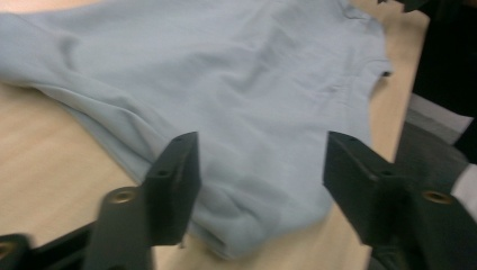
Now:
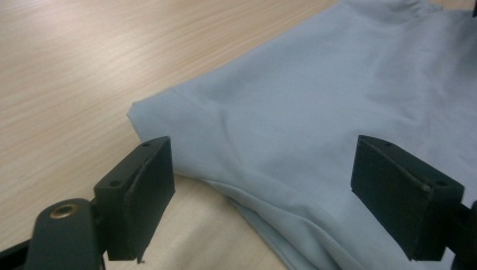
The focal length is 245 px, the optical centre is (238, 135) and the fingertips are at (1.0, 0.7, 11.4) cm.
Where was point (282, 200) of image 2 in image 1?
[103, 95]
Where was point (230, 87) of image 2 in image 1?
[87, 20]
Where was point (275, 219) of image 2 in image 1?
[96, 112]
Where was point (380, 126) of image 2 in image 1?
[222, 51]
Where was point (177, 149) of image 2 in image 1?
[1, 56]
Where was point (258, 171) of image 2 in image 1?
[89, 77]
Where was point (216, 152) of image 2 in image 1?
[45, 59]
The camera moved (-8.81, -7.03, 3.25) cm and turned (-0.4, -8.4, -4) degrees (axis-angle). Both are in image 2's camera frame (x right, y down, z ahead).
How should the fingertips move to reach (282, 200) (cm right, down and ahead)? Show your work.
In image 1: (103, 95)
Lens distortion: small
Corrected for the turn = (103, 95) rotated by (0.4, 8.4, 4) degrees = (149, 88)
Shift in x = 149 − 282 = -133 px
Pixels from centre = 149 − 238 = -89 px
Depth = (focal length × move right − pixels from centre × move ahead) / shift = (245 × (-8.81) − (-89) × 3.25) / (-133) = (-2158.45 − (-289.25)) / (-133) = -1869.2 / (-133) = 14.1 cm
Right of the camera = (x − centre x) × depth / focal length = (282 − 238) × 14.1 / 245 = 2.5 cm
Down from the camera = (y − centre y) × depth / focal length = (200 − 135) × 14.1 / 245 = 3.7 cm
Offset = (right, down, depth) − fingertips = (2.5, 3.7, 14.1) − (1.0, 0.7, 11.4) = (1.5, 3.0, 2.7) cm
Between the fingers? no
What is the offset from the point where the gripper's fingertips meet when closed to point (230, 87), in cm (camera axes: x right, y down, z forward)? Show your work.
In image 1: (87, 20)
Lens distortion: small
Corrected for the turn = (87, 20) rotated by (0.4, 8.4, 4) degrees = (140, 18)
Shift in x = 140 − 230 = -90 px
Pixels from centre = 140 − 238 = -98 px
Depth = (focal length × move right − pixels from centre × move ahead) / shift = (245 × (-8.81) − (-98) × 3.25) / (-90) = (-2158.45 − (-318.5)) / (-90) = -1839.95 / (-90) = 20.4 cm
Right of the camera = (x − centre x) × depth / focal length = (230 − 238) × 20.4 / 245 = -0.7 cm
Down from the camera = (y − centre y) × depth / focal length = (87 − 135) × 20.4 / 245 = -4.0 cm
Offset = (right, down, depth) − fingertips = (-0.7, -4.0, 20.4) − (1.0, 0.7, 11.4) = (-1.7, -4.7, 9.0) cm
Between the fingers? no
